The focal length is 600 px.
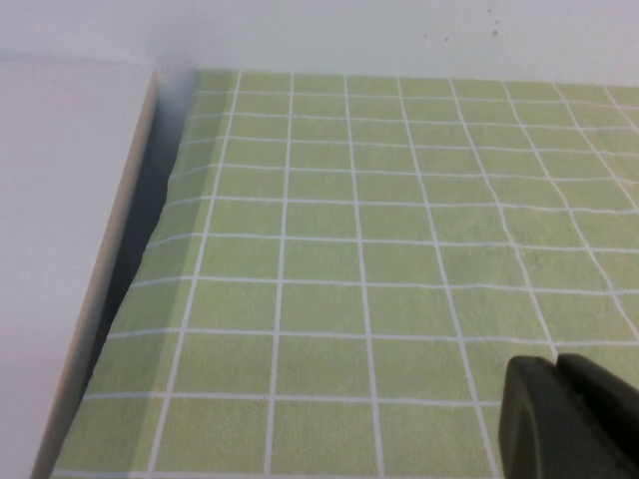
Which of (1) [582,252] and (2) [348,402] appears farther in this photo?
(1) [582,252]

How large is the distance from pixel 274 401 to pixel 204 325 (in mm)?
65

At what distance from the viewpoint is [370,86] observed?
60.2 centimetres

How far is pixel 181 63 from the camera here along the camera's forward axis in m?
0.61

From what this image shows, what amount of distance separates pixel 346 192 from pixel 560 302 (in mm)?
169

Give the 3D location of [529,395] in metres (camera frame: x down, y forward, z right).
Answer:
(0.023, 0.094, 0.033)

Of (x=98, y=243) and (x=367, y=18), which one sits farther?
(x=367, y=18)

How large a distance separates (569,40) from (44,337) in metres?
0.55

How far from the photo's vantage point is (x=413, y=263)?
39.1 cm

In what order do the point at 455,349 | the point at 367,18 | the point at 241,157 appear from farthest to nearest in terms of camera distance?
the point at 367,18 > the point at 241,157 > the point at 455,349

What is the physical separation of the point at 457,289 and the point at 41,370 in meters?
0.24

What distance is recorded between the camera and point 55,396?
0.992ft

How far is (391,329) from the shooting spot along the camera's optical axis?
0.34 m

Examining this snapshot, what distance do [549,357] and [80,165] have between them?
14.06 inches

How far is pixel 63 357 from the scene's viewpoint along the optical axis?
321 mm

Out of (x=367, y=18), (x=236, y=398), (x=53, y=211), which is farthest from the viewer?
(x=367, y=18)

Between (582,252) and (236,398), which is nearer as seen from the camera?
(236,398)

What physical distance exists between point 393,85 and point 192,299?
13.78 inches

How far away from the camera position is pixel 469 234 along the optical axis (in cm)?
41.9

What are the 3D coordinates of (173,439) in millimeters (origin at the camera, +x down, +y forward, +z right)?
(89, 282, -66)

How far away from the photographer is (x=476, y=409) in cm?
30.5

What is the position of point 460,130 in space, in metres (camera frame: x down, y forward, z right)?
(-0.105, 0.540, 0.129)

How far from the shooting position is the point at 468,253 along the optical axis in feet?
1.32
